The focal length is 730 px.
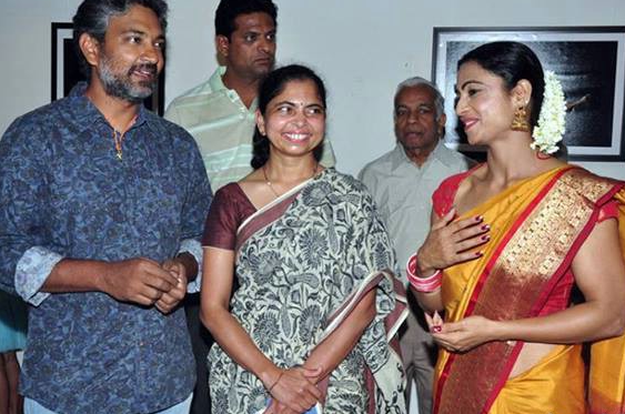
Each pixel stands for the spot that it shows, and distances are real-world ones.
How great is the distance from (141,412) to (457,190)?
46.3 inches

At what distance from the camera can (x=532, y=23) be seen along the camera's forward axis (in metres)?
4.15

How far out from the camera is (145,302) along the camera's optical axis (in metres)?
1.88

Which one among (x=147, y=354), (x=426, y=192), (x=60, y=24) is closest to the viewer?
(x=147, y=354)

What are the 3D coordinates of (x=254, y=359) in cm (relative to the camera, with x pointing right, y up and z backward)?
(-17, -44, -211)

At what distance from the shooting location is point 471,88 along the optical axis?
2098 millimetres

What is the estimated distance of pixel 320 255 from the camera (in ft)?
6.98

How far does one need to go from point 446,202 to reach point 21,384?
4.49ft

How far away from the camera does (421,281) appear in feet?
7.34

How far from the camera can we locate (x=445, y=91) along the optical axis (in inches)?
166

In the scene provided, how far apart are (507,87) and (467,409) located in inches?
37.0

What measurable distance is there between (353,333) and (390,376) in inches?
9.3

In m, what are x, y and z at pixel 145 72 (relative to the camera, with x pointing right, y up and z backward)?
(-0.48, 0.39, -2.08)

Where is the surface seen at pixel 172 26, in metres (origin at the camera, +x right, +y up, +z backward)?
(-0.87, 1.12, -4.48)

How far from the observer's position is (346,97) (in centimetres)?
436

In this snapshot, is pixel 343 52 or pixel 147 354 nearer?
pixel 147 354

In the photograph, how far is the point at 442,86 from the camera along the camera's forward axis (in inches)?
166

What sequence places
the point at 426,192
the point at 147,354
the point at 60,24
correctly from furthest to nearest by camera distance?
the point at 60,24
the point at 426,192
the point at 147,354

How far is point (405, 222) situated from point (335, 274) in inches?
64.8

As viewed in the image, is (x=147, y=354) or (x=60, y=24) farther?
(x=60, y=24)

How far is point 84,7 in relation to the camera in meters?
2.10

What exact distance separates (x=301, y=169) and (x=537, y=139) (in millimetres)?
711

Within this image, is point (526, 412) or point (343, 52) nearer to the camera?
point (526, 412)
